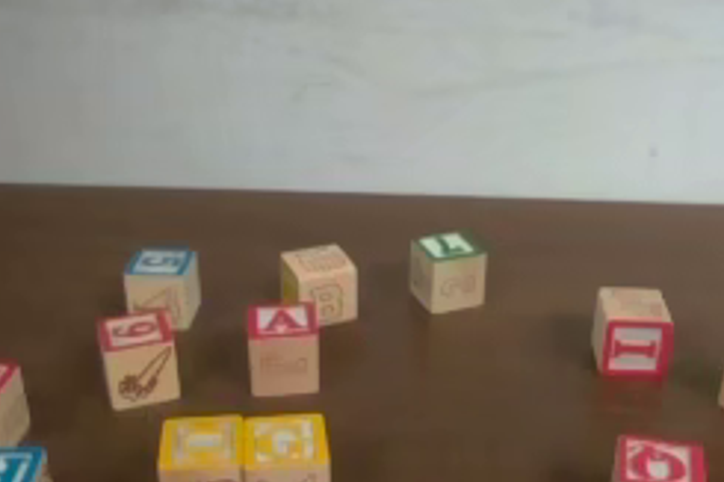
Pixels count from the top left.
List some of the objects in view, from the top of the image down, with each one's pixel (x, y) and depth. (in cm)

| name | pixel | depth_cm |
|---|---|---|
| wooden alphabet block | [447, 270] | 50.1 |
| wooden alphabet block | [326, 279] | 48.4 |
| wooden alphabet block | [155, 279] | 48.7 |
| wooden alphabet block | [630, 329] | 44.5 |
| wooden alphabet block | [282, 338] | 43.5 |
| wooden alphabet block | [140, 356] | 42.6 |

